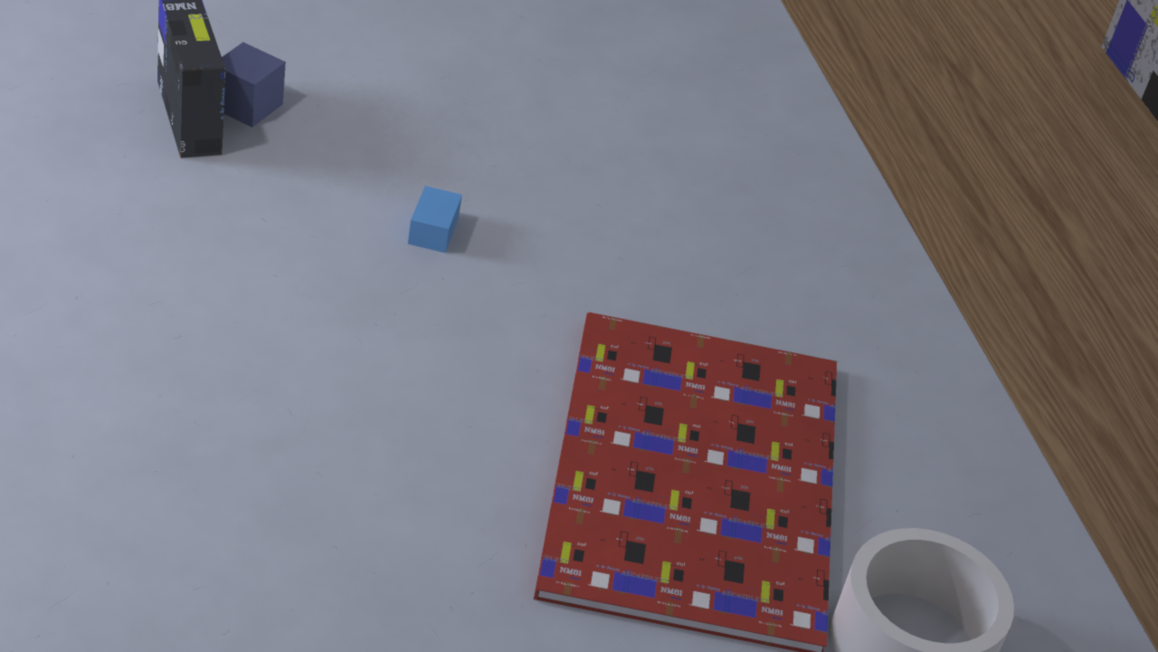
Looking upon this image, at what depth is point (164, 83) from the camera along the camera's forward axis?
1.416m

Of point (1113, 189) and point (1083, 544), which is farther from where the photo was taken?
point (1113, 189)

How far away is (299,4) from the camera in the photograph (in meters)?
1.548

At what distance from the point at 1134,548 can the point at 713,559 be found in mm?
1181

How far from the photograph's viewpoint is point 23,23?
1.474 meters

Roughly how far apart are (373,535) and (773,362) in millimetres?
306

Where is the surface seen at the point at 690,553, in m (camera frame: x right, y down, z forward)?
(0.065, 0.133, 1.166)

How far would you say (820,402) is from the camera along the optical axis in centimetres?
128.2

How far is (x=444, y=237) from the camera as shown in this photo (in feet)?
4.404

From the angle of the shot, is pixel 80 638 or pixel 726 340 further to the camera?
pixel 726 340

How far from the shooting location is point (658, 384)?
50.04 inches

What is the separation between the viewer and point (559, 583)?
1133 mm

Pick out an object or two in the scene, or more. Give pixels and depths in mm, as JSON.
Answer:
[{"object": "book", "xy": [695, 485], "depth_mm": 1208}]

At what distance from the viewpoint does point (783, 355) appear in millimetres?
1311

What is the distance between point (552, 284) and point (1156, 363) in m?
1.337

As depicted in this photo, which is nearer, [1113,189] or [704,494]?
[704,494]

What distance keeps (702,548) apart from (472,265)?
28.4cm

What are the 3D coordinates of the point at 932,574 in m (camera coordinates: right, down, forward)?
(0.207, 0.145, 1.166)
